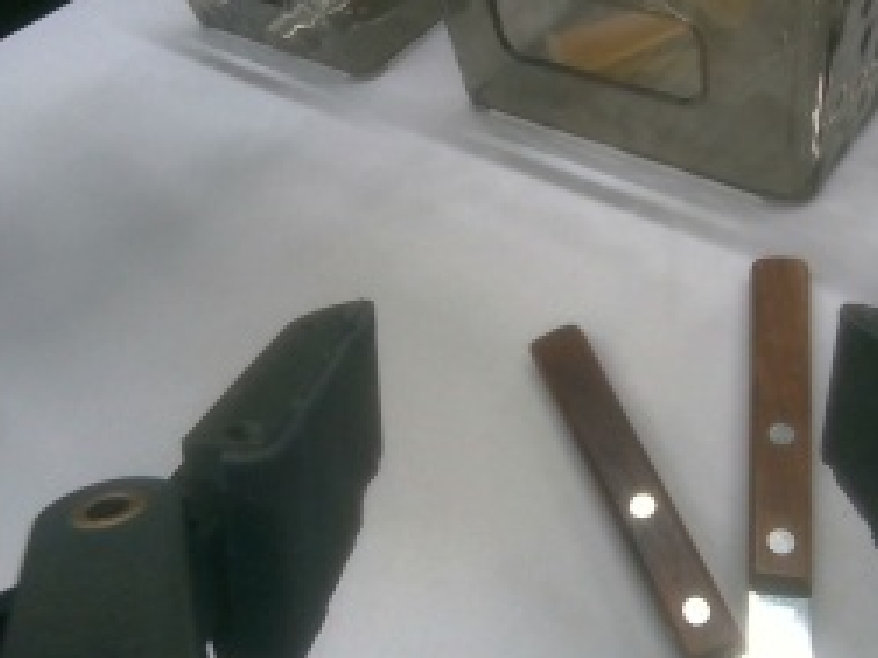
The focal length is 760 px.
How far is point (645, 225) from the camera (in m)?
0.25
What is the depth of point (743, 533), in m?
0.18
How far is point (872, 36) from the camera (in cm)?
22.9
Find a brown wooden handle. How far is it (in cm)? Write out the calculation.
Pixel: (680, 586)
Opposite edges: (612, 512), (662, 486)
Apparent size = √((662 − 612)² + (512 − 486)²) = 56 px
Actual size ≈ 1.3 cm
Distance = focal length × actual size / apparent size = 760 × 1.3 / 56 = 17.6 cm
